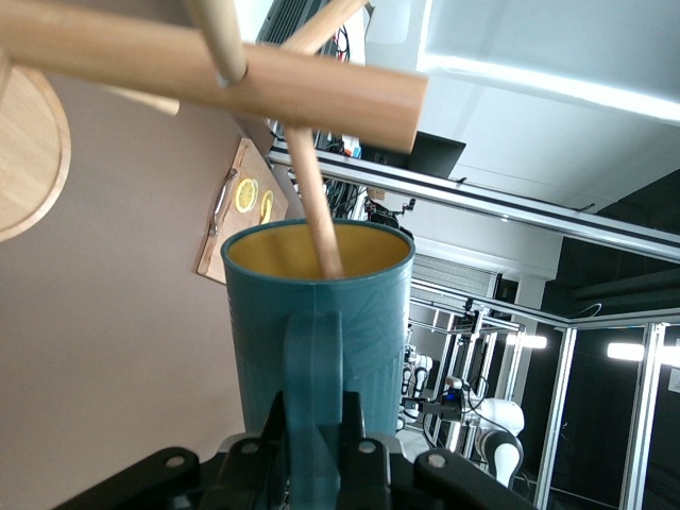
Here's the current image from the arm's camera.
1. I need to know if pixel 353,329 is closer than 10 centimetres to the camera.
nope
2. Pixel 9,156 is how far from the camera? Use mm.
roughly 295 millimetres
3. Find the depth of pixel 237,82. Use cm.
roughly 13.2 centimetres
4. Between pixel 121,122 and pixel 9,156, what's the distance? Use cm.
roughly 13.1 centimetres
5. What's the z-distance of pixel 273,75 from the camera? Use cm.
roughly 12.9 centimetres
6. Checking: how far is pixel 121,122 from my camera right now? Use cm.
roughly 40.8 centimetres
